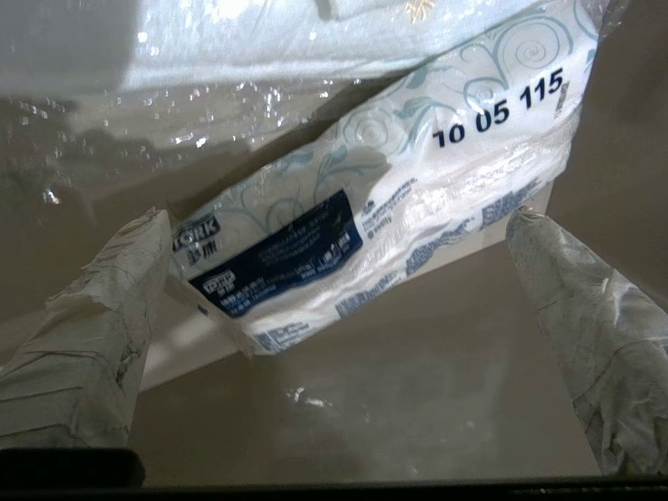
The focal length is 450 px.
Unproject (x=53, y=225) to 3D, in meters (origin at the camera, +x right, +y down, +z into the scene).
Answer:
(-0.116, -0.010, 0.179)

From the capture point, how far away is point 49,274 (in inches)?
7.30

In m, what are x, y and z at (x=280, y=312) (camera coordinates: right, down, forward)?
(-0.024, 0.027, 0.195)

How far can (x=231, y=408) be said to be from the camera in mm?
242

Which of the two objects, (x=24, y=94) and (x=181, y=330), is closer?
(x=24, y=94)

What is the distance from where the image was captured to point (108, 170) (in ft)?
0.58

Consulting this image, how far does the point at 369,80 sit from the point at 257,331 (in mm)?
117

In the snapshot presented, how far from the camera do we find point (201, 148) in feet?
0.61

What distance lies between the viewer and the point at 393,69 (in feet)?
0.61

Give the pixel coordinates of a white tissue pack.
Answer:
(386,202)

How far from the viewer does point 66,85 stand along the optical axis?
152 millimetres

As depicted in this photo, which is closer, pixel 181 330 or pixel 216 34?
pixel 216 34

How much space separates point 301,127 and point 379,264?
70 millimetres

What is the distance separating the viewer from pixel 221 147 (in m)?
0.19

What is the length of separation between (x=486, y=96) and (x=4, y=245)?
0.660 feet

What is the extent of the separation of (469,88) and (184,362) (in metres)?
0.19

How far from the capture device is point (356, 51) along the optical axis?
6.89 inches
